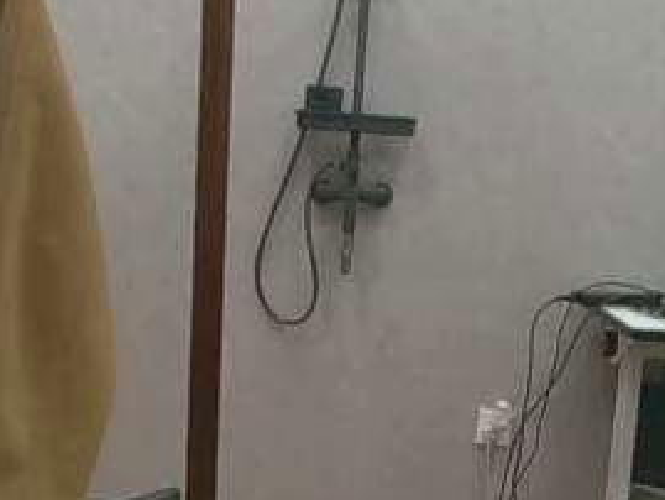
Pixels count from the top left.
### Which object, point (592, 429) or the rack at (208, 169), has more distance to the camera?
Point (592, 429)

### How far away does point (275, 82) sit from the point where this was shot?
Approximately 2.35 m

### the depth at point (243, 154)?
Approximately 2.37 m

